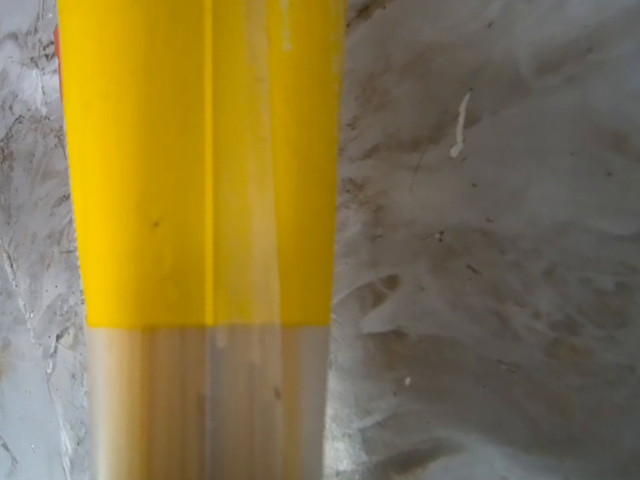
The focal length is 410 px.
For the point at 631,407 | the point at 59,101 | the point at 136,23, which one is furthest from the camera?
the point at 59,101

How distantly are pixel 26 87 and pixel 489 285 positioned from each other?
0.950 ft

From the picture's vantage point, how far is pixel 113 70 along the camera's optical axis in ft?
0.200

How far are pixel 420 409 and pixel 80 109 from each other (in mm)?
129

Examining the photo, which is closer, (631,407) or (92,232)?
(92,232)

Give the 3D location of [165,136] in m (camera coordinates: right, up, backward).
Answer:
(-0.025, 0.016, -0.063)

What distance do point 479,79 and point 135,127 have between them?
11.1 cm

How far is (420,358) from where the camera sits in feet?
0.475

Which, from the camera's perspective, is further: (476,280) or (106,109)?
(476,280)

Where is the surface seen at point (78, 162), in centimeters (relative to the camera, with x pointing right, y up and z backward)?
(-4.2, 1.3, -6.3)

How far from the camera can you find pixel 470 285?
0.140m

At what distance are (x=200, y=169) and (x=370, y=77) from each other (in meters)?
0.103

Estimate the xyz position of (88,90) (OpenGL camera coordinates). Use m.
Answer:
(-0.039, 0.024, -0.061)

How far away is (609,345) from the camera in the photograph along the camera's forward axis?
0.422 feet

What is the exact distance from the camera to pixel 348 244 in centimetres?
15.4

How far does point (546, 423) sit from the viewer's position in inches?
5.24

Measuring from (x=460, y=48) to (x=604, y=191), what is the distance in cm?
5.3

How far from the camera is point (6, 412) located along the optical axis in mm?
244

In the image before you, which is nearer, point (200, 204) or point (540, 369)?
point (200, 204)

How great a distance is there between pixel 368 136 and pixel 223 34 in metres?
0.090

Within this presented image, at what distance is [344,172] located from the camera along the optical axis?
0.155m

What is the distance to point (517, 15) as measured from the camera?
137mm

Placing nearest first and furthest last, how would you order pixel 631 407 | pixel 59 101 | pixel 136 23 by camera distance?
pixel 136 23 → pixel 631 407 → pixel 59 101
